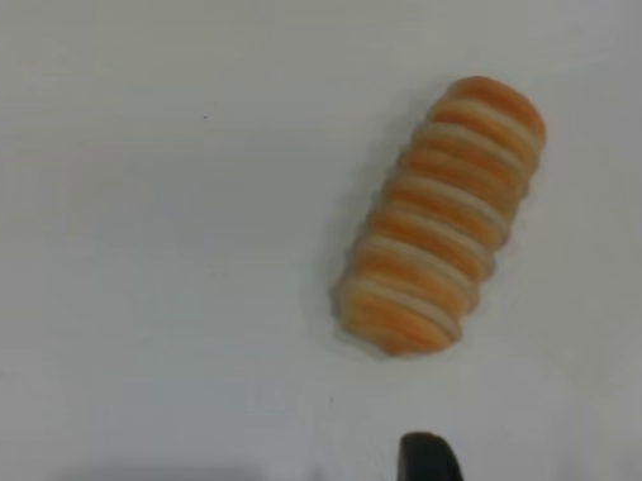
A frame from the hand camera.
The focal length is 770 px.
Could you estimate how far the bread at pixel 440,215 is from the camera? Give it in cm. 31.5
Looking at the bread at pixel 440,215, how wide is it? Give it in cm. 5.7
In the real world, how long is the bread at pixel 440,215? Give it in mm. 120
